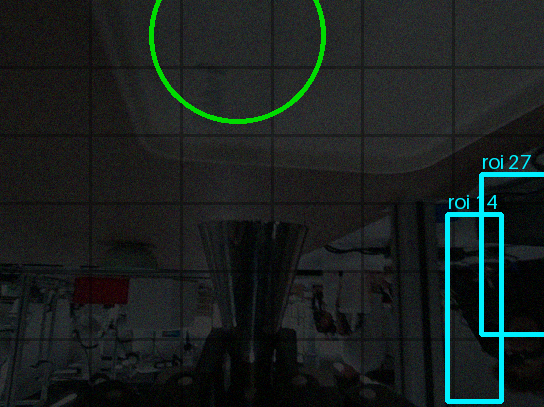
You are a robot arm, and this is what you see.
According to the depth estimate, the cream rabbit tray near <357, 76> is 21.9 cm from the camera.
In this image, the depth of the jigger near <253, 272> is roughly 13.8 cm.
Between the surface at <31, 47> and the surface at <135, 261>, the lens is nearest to the surface at <31, 47>.
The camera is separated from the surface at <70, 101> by 25.4 cm.
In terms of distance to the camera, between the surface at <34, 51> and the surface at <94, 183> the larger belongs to the surface at <94, 183>.
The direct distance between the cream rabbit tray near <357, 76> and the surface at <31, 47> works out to 16.6 cm.
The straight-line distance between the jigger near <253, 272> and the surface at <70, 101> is 18.8 cm.
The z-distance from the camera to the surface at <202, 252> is 102.8 cm.
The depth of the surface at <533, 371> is 154.7 cm.
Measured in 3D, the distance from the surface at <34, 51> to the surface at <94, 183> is 24.7 cm.
